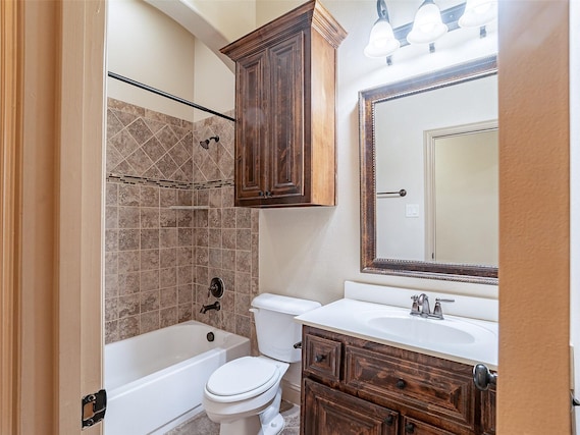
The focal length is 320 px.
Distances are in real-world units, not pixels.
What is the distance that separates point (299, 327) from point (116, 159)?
1.83m

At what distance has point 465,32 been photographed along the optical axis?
153cm

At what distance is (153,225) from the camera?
8.73ft

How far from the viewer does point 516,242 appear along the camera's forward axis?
1.17ft

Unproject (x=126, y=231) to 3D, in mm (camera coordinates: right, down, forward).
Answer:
(-1275, 111, 2486)

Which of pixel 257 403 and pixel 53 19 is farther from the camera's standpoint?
pixel 257 403

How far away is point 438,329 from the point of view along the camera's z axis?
1.45 m

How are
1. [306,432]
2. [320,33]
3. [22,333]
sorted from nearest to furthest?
[22,333], [306,432], [320,33]

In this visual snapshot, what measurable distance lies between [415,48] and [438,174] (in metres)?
0.68

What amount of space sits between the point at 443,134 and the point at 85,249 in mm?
1645

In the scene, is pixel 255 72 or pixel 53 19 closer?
pixel 53 19

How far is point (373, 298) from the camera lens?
1.78m

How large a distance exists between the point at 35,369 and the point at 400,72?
6.18ft

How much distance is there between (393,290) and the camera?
5.64 feet

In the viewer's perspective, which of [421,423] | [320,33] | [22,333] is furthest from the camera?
[320,33]

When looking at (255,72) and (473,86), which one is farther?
(255,72)

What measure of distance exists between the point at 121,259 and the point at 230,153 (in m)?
1.20

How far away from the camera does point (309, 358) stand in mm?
1496

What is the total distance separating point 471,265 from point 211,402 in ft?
4.68

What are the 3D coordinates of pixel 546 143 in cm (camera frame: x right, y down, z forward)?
(27, -8, 34)

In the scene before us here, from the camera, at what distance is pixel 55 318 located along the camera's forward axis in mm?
528

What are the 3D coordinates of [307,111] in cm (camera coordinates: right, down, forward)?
(9, -58, 173)

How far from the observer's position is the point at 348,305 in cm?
175
